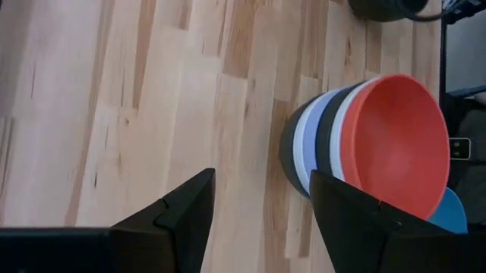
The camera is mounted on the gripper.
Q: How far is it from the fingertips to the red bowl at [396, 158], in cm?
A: I estimate 26.2 cm.
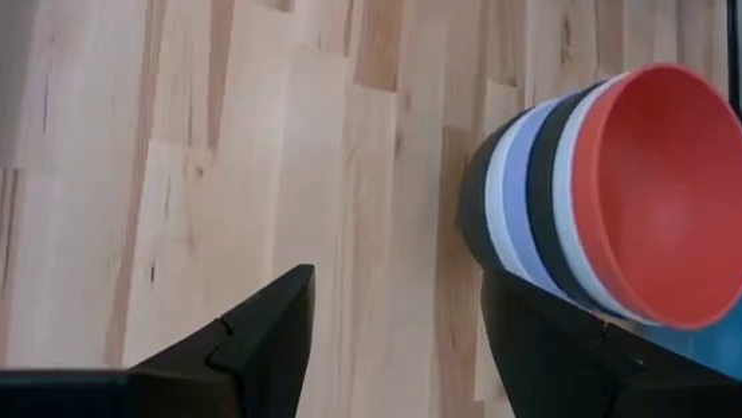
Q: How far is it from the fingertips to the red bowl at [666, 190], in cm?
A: I estimate 28.6 cm.
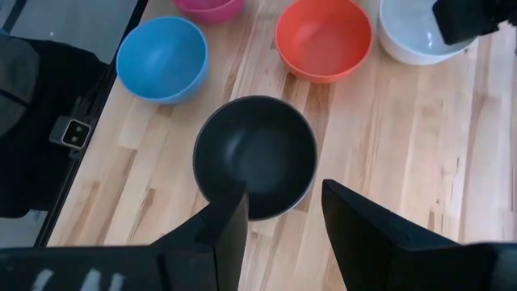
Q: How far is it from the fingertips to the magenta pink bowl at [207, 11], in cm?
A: I estimate 41.2 cm.
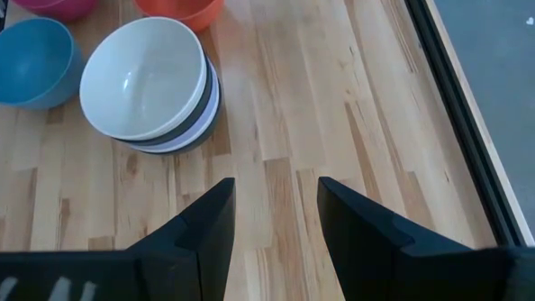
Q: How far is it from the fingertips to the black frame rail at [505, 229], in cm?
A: I estimate 41.4 cm.
